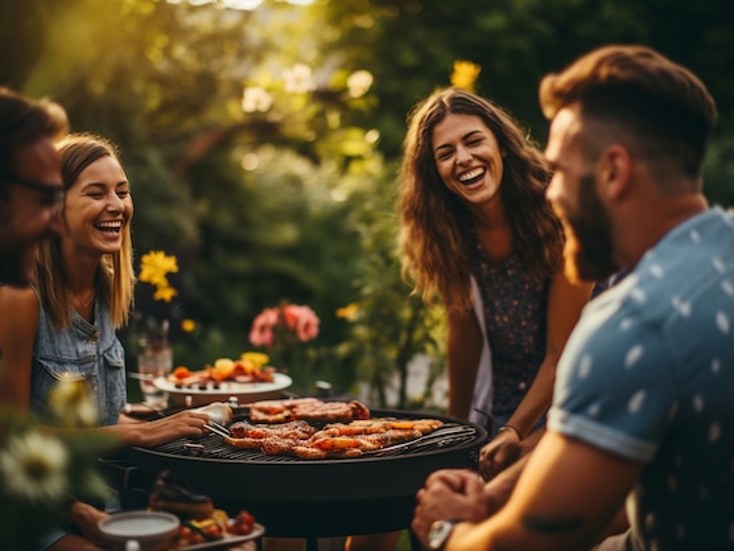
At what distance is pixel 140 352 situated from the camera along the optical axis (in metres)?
4.90

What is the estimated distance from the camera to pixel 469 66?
607 cm

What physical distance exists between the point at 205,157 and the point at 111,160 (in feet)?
33.4

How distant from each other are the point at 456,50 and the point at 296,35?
3.33 m

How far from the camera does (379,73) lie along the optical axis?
12124mm

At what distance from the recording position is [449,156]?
4.22m

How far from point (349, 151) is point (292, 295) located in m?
4.01

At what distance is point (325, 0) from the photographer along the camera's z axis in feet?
42.2

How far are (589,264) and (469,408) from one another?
2.34 m

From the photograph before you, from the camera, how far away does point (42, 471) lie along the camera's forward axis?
5.52 feet

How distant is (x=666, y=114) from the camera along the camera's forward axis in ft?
7.02

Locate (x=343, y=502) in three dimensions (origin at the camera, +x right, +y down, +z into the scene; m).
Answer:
(-0.07, 0.71, 2.91)

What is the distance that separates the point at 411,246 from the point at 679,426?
267 cm

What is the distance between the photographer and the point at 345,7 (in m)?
12.7

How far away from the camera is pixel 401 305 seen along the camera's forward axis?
6.60 m

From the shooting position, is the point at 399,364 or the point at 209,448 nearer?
the point at 209,448

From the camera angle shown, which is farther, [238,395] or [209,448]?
[238,395]

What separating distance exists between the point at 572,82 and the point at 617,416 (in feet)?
2.72

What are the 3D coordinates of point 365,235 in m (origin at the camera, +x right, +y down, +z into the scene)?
(-0.01, -0.30, 7.06)

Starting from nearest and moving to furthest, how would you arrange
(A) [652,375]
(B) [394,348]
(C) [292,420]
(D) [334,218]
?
(A) [652,375] → (C) [292,420] → (B) [394,348] → (D) [334,218]

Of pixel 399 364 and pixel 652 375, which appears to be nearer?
pixel 652 375

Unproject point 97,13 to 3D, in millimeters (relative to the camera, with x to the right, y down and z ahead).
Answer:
(-3011, -2916, 10397)

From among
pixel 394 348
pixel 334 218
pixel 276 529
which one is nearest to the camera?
pixel 276 529
